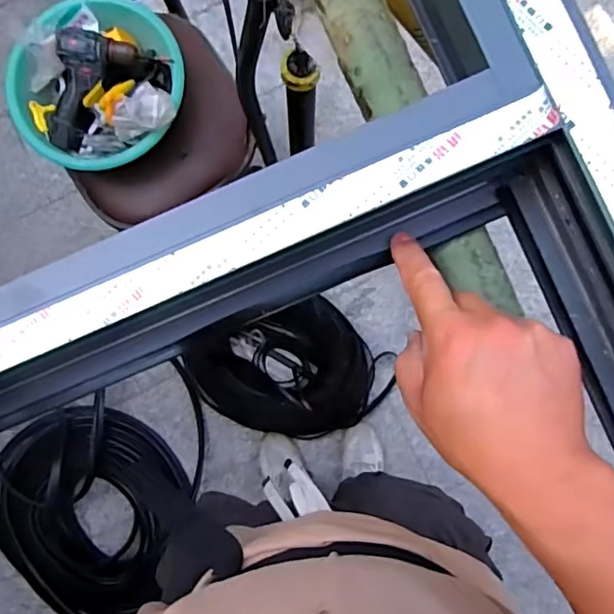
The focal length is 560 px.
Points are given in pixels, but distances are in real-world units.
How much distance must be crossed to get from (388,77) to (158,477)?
125.1 centimetres

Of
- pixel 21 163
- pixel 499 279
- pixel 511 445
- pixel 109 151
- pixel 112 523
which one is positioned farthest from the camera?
pixel 21 163

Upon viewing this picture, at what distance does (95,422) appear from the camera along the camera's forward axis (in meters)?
1.372

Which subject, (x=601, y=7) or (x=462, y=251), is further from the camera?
(x=601, y=7)

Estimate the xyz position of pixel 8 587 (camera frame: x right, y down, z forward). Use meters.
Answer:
(-0.787, 0.739, 1.409)

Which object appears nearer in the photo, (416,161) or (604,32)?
(416,161)

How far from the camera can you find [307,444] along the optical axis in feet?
4.671

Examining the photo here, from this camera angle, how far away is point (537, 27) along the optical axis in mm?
352

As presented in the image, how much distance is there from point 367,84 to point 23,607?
5.194ft

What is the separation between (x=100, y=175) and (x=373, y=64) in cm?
79.1

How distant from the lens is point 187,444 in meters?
1.451

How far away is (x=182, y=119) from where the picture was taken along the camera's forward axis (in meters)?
1.082

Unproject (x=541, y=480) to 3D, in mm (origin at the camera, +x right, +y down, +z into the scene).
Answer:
(131, 97, 310)

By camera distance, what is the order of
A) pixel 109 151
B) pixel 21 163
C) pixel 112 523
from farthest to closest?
pixel 21 163, pixel 112 523, pixel 109 151

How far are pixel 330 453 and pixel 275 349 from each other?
30.3cm

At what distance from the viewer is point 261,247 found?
1.132 ft

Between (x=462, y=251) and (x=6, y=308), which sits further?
(x=462, y=251)

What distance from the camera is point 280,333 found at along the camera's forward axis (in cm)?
143.3

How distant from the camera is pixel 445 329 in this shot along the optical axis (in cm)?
34.5

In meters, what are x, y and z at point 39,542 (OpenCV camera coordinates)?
(-0.666, 0.587, 1.340)

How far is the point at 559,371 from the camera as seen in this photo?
1.089 feet

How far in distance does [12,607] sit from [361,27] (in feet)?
5.321

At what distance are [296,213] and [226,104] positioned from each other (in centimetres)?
83.3
